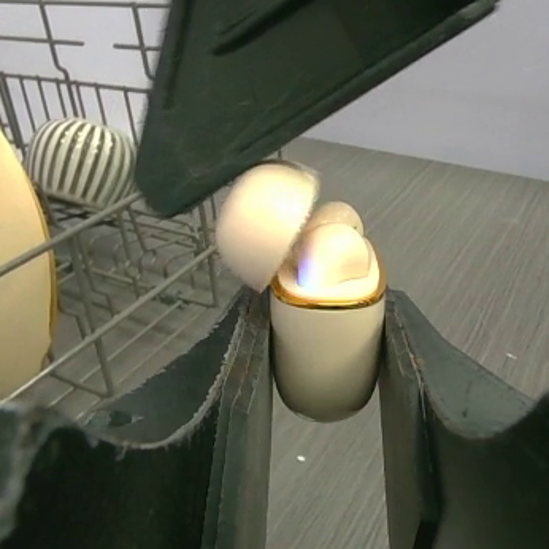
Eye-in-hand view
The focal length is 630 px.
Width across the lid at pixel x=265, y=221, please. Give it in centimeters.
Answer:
1.5 centimeters.
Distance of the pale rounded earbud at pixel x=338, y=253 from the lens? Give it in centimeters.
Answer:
11.8 centimeters.
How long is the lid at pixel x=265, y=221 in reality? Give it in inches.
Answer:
1.0 inches.
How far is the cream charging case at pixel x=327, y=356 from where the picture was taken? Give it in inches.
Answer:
4.6 inches.
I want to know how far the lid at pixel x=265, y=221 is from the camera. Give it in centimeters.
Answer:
11.6 centimeters.
